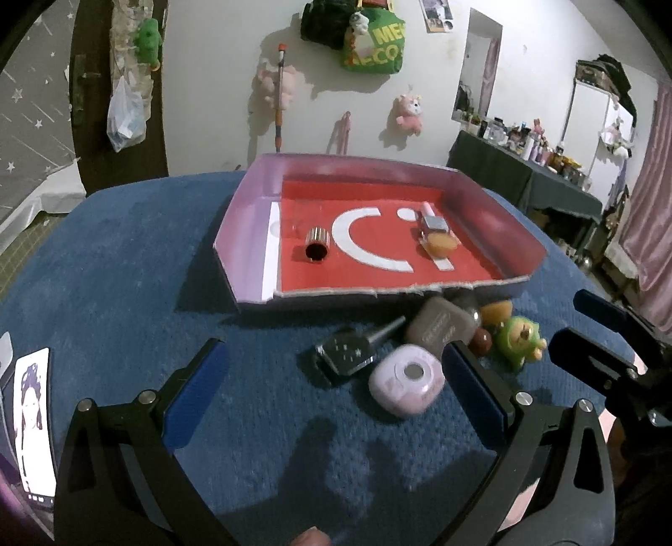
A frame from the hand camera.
Where along the depth axis is the black starred bottle near [345, 352], counting from the camera in centimeters? Tell me briefly.

About 16.8cm.

Where along the depth axis is the spot at [492, 366], counting from the camera in centimeters? Tell me briefly.

About 18.4cm.

Where along the depth axis is the spot at [538, 364], counting from the camera in centimeters? Tell me briefly.

About 18.2cm.

Where along the depth axis is the spot at [405, 258], counting from the camera in centimeters? Tell me briefly.

About 28.6cm.

Where along the depth axis is the spot at [177, 328], counting from the camera in centimeters? Tell me briefly.

About 18.2cm.

Where along the depth axis is the spot at [468, 123], counting from the camera in centimeters? Tell me briefly.

About 136.4cm.

